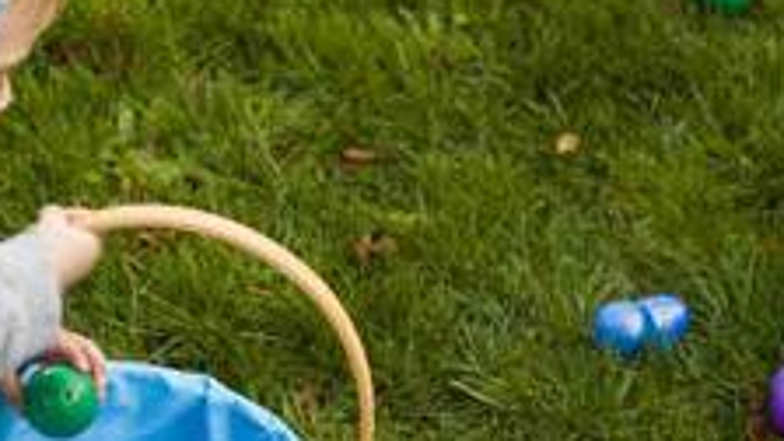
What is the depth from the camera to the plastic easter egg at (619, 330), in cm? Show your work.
Opposite edges: (622, 298), (622, 355)
Actual size across the line of sight ≈ 8.4 cm
Apparent size = 355 - 298 = 57 px
Focal length ≈ 2230 px
Depth = focal length * actual size / apparent size = 2230 * 8.4 / 57 = 328.6 cm
